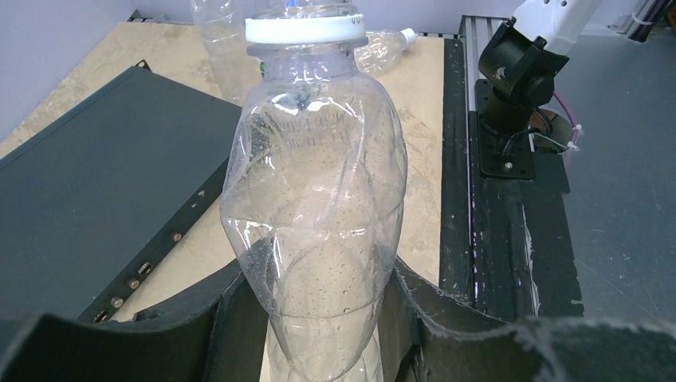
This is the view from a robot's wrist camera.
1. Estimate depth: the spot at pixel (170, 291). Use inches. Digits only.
15.9
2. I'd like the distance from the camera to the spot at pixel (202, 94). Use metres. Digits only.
0.533
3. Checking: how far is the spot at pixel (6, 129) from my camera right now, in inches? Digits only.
22.2
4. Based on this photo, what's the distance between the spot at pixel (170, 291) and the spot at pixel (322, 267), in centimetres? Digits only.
38.2
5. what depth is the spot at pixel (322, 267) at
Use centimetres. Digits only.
9.0
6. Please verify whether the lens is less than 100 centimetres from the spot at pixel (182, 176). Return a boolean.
True
